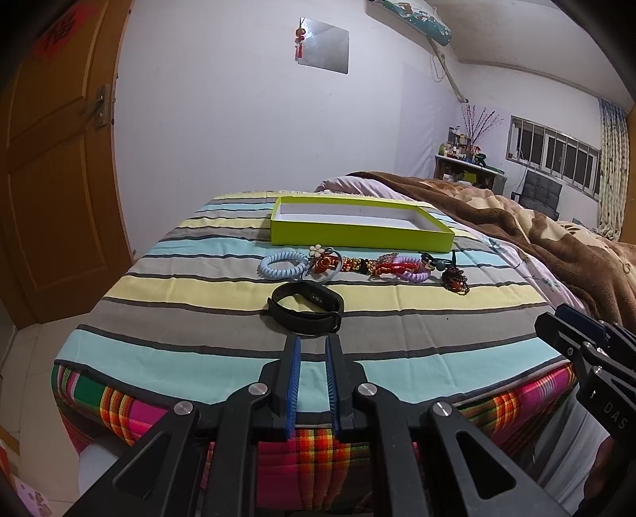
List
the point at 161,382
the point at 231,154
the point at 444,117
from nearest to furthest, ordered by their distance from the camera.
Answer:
the point at 161,382 → the point at 231,154 → the point at 444,117

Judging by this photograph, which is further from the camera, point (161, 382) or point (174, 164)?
point (174, 164)

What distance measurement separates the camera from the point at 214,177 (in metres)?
1.22

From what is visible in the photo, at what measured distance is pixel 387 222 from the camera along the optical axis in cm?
44.8

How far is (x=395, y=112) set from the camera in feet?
5.34

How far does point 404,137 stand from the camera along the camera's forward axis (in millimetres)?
1813

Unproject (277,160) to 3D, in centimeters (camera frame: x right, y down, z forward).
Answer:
(-23.2, -72.8, 137.5)

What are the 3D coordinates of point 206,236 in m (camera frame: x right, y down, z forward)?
(-0.165, -0.064, 0.341)

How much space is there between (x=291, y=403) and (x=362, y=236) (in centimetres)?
28.2

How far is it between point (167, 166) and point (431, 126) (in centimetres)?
236.0

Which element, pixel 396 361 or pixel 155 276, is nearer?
pixel 396 361

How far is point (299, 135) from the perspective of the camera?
1.36m

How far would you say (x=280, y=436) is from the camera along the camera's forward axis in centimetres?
6.5

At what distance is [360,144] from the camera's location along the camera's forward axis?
5.325 feet

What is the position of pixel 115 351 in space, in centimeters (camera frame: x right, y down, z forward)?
(-16.7, 6.1, 14.7)

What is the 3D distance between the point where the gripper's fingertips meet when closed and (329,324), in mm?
63

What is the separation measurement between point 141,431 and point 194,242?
0.28 metres

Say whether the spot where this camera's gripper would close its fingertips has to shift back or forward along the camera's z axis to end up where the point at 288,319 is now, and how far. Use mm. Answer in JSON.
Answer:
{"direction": "forward", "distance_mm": 64}

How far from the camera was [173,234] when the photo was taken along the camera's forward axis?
35.2cm

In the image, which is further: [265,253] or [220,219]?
[220,219]

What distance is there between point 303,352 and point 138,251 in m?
1.44

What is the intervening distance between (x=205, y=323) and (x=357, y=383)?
15.4 cm

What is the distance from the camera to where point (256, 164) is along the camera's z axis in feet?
4.33

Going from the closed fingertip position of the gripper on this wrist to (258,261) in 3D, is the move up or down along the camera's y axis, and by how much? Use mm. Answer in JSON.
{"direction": "up", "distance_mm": 54}

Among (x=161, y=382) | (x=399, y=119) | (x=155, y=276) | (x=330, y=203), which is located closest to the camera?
(x=161, y=382)

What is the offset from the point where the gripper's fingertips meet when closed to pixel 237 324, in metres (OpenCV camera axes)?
(-0.065, 0.004, 0.065)

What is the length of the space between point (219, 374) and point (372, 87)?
202.8 centimetres
